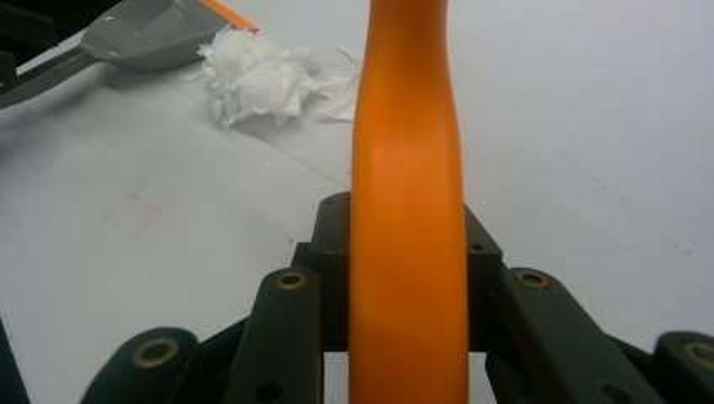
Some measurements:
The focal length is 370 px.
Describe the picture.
A black gripper holds an orange handle-like object above a white surface, with crumpled white paper and a grey dustpan behind it.
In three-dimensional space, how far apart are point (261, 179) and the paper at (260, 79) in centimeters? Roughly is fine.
7
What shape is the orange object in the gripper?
Long and rounded, narrowing toward the top
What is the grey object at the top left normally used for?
It is normally used for collecting swept-up dirt and debris.
